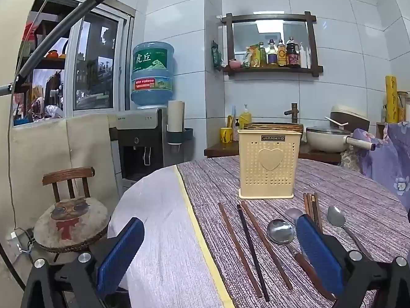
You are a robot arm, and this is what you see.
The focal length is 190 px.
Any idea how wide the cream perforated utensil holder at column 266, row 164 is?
Something like 13 centimetres.
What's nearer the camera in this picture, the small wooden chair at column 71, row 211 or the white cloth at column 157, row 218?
The white cloth.
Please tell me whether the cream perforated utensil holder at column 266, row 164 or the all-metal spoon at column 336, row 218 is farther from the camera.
The cream perforated utensil holder is the more distant one.
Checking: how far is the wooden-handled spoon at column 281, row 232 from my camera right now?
Estimated at 27 centimetres.
